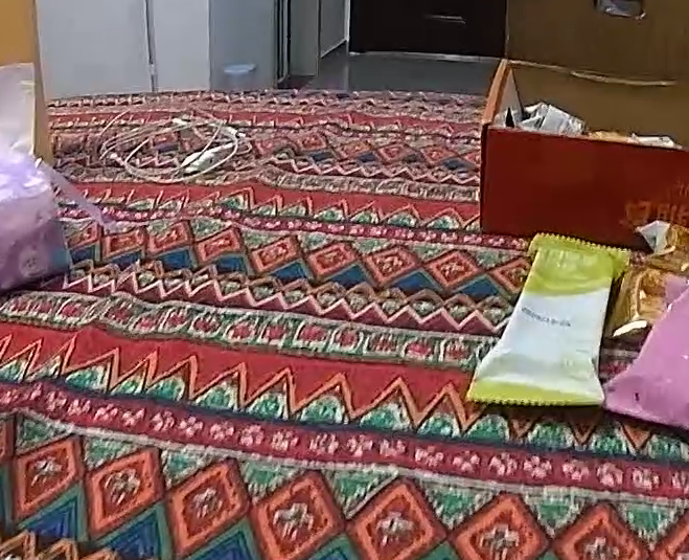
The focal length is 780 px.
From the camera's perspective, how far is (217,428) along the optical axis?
0.319 meters

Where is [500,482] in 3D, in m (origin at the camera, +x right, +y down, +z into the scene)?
(0.058, 0.075, 0.282)

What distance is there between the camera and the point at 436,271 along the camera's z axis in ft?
1.442

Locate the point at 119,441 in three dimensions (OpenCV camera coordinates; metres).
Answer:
(-0.096, 0.063, 0.314)

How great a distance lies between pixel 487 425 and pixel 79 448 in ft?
0.565

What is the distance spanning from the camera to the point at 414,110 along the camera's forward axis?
0.760 m

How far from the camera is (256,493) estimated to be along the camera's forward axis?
11.12 inches

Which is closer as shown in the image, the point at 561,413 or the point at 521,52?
the point at 561,413

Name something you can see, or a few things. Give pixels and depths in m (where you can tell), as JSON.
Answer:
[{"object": "white-and-green packet", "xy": [552, 328], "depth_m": 0.344}, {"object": "golden packet", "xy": [657, 291]}]

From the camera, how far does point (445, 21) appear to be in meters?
4.774

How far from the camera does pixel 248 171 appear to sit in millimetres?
599

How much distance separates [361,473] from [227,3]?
3007mm

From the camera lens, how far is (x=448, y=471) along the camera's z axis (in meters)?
0.289

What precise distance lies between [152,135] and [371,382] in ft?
1.495

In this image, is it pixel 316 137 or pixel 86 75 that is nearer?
pixel 316 137

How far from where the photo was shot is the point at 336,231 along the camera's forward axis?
49.3cm

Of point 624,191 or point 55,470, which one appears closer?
point 55,470

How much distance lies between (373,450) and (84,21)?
303.6 centimetres
